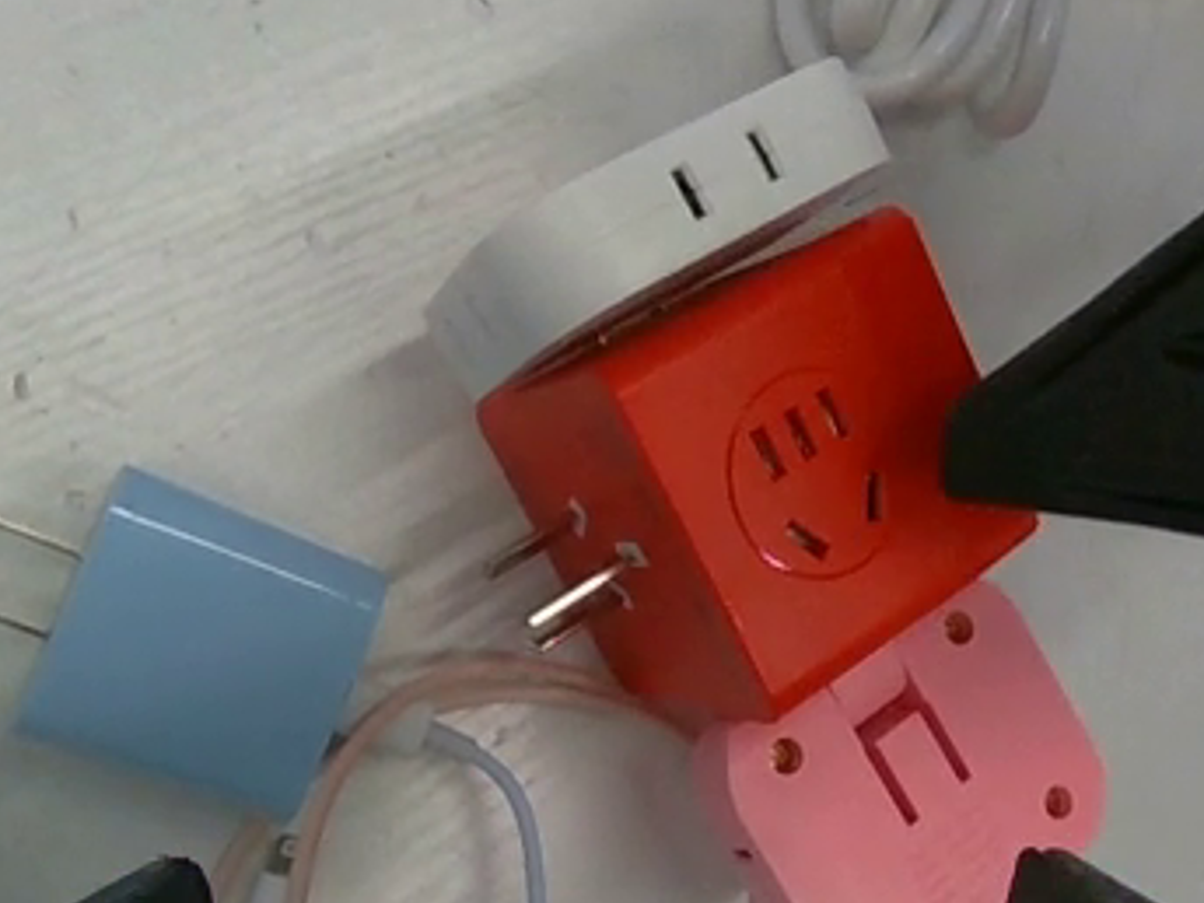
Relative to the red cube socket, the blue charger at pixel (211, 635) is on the left in the image.
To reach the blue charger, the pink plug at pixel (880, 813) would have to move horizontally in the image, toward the left.
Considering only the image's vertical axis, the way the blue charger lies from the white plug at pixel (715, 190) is down.
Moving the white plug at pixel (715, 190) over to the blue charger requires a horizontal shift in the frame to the left.
